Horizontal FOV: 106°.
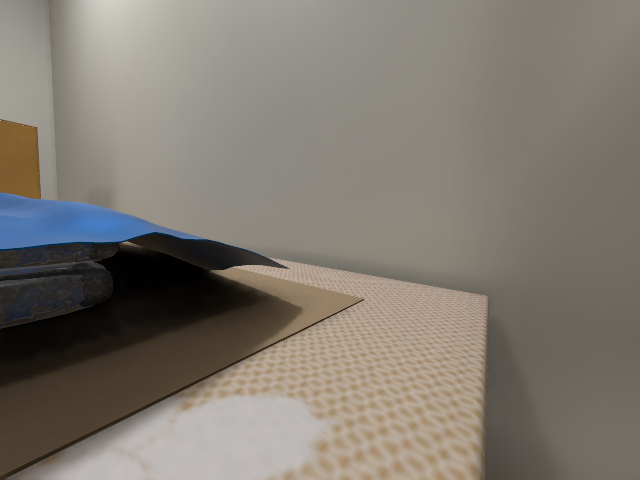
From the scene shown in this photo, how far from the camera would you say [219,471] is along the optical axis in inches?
2.29

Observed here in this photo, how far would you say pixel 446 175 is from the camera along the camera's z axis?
26.0cm

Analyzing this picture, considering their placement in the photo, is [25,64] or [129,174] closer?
[129,174]

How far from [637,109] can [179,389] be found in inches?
13.49

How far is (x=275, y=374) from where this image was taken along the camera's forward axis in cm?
9.5

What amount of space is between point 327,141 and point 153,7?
74.4 cm

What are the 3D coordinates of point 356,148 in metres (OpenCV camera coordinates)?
(0.049, -0.122, 0.320)

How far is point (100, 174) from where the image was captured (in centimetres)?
101.0

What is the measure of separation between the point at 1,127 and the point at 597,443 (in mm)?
1333

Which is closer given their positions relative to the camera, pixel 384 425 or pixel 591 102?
pixel 384 425

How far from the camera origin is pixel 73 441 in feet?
0.207

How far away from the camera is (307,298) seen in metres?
0.186

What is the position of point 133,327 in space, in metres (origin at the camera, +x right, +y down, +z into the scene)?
(-0.099, 0.046, 0.127)

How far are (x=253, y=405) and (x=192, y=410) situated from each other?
0.019 meters

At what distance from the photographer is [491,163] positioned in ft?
0.775

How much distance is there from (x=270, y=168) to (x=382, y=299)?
12.31 inches

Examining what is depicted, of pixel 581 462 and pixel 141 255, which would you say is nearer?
pixel 581 462

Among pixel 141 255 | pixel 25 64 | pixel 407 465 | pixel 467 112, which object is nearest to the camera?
pixel 407 465

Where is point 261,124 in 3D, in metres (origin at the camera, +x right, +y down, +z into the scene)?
(-0.104, -0.205, 0.425)

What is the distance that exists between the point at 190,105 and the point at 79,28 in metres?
1.176

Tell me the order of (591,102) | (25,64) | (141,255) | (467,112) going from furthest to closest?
(25,64) → (141,255) → (467,112) → (591,102)

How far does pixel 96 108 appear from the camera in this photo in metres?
1.004

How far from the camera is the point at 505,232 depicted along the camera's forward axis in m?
0.232
